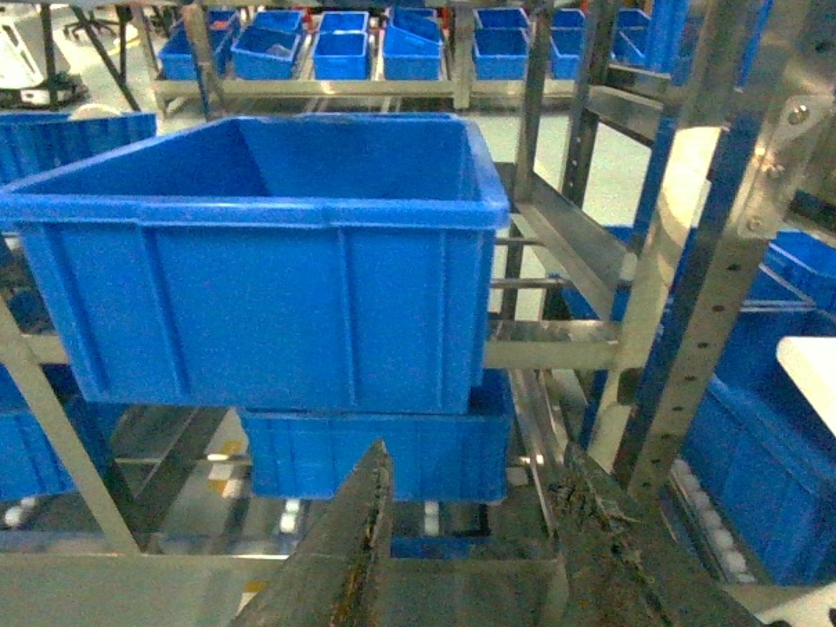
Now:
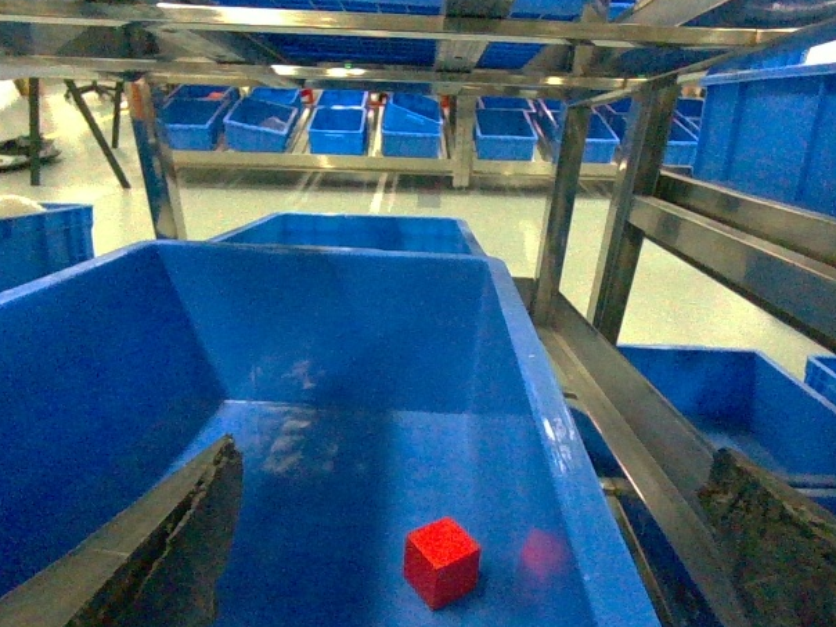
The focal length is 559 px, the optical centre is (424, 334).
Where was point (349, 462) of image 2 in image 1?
hidden
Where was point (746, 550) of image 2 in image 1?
on the gripper
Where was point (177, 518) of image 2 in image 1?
on the gripper
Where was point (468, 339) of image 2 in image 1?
[456, 182]
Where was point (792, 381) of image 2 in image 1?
hidden
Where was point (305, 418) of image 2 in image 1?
hidden
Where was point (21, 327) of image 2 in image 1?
[174, 155]
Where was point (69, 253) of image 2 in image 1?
hidden
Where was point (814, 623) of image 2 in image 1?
on the gripper
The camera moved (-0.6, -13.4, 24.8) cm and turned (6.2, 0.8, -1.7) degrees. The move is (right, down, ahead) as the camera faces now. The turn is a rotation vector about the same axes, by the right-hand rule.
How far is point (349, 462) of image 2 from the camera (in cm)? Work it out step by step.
Same point in image 1: hidden, so can't triangulate
Depth by eye ≈ 50.2 cm
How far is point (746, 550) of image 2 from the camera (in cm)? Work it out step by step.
Same point in image 1: it moves with the camera, so can't triangulate
Depth by eye ≈ 8.8 cm
